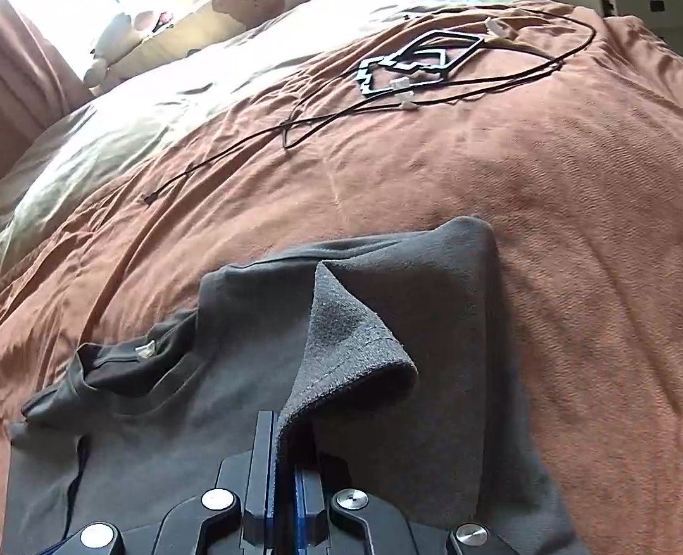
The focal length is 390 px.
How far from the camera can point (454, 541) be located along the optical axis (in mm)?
64

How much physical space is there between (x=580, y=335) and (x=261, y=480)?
0.178 m

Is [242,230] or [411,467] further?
[242,230]

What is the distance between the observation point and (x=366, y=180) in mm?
320

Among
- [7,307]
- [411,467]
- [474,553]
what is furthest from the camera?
[7,307]

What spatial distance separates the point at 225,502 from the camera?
0.071 m

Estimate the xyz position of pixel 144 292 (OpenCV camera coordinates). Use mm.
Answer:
(-199, 11, 368)

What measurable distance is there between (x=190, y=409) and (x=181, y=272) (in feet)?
0.462

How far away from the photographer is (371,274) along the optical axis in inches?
8.02

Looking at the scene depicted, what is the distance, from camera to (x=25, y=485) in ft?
0.956

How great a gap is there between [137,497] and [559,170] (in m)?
0.384

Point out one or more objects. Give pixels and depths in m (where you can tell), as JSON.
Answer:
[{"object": "sleeve", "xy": [351, 340]}, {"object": "shirt", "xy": [175, 436], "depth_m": 0.261}]

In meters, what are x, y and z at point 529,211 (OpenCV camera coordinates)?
(0.121, -0.045, 0.233)

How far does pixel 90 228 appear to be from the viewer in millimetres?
584

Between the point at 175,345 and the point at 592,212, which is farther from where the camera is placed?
the point at 175,345

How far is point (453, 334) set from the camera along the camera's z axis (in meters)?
0.187

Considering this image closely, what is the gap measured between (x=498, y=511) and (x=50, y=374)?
0.492 metres

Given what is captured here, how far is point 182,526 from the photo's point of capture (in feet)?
0.202
